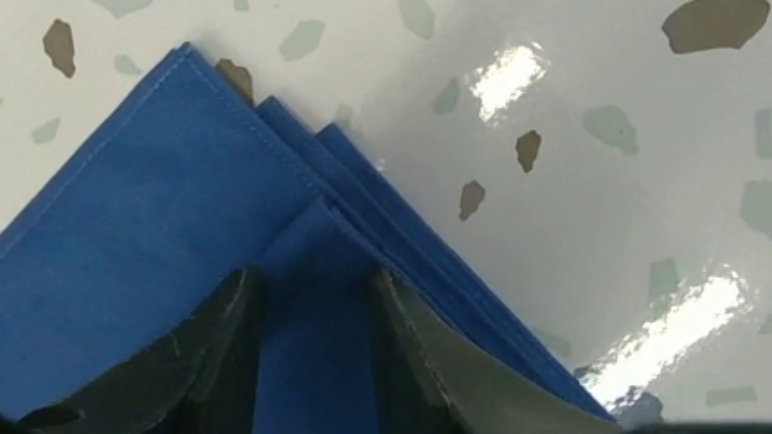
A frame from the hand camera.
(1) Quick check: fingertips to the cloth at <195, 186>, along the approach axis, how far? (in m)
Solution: 0.023
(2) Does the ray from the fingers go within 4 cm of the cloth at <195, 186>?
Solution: yes
